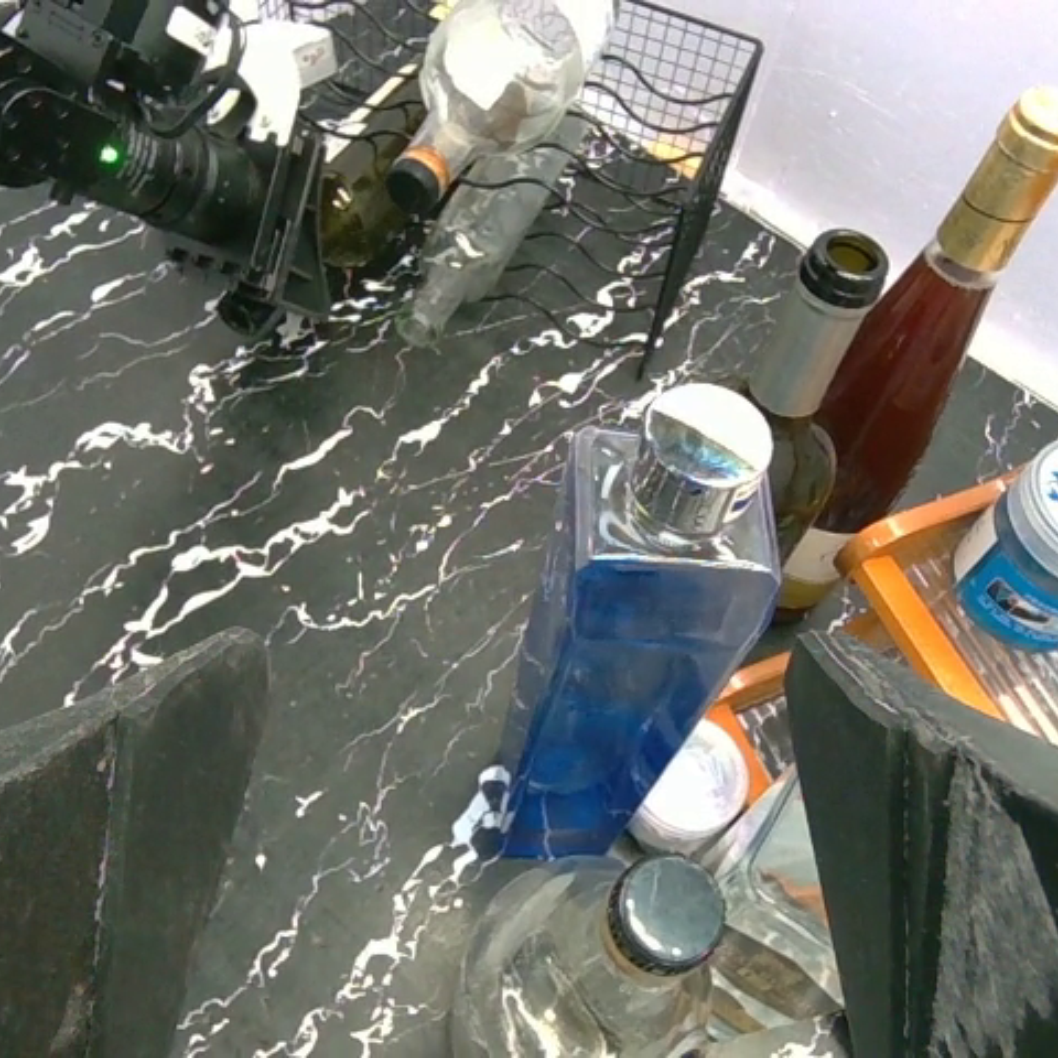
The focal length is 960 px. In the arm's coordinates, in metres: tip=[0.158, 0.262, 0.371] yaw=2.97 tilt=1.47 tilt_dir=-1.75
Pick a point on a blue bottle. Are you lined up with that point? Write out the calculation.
Blue bottle: pixel (657, 585)
Where the gripper would land if lowered straight down: (470, 977)
Error right in the picture ≈ 0.042 m
Error up in the picture ≈ 0.068 m
Picture right, in the arm's axes = (cos(yaw), sin(yaw)) = (cos(2.97), sin(2.97)) = (-0.985, 0.171)
Picture up, in the arm's axes = (-sin(yaw), cos(yaw)) = (-0.171, -0.985)
Move = error right × picture right + error up × picture up = 0.042 × (-0.985, 0.171) + 0.068 × (-0.171, -0.985) = (-0.053, -0.060) m
New position = tip + move = (0.158, 0.262) + (-0.053, -0.060) = (0.105, 0.202) m
Distance to move = √((-0.053)² + (-0.060)²) = 0.080 m
Lined up (within 0.02 m)? 0.080 ≥ 0.02, so no
